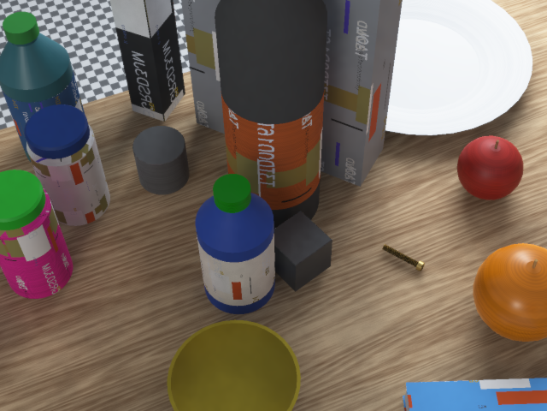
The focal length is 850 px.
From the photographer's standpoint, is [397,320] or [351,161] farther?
[351,161]

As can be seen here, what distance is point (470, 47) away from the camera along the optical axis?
0.972 m

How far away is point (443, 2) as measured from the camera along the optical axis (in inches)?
39.66

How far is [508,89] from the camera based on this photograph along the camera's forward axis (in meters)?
0.912

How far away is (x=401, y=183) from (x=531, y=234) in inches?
5.30

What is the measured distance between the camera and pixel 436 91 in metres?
0.930

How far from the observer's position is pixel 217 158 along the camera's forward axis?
881mm

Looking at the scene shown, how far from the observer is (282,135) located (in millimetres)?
710

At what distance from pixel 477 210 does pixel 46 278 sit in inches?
16.29

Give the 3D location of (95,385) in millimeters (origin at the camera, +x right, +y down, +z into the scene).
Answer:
(-152, 154, 726)

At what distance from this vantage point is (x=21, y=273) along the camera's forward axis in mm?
740

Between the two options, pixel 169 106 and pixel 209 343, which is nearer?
pixel 209 343

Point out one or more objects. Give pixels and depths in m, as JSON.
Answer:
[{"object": "cylinder", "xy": [161, 159], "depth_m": 0.819}, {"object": "jar", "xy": [31, 238], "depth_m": 0.707}]

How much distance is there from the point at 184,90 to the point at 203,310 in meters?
0.276

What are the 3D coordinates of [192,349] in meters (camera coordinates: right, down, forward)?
(-0.069, 0.123, 0.725)

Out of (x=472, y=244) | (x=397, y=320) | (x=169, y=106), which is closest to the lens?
(x=397, y=320)

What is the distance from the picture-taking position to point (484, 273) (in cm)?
72.1

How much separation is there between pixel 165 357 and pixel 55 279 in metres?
0.123
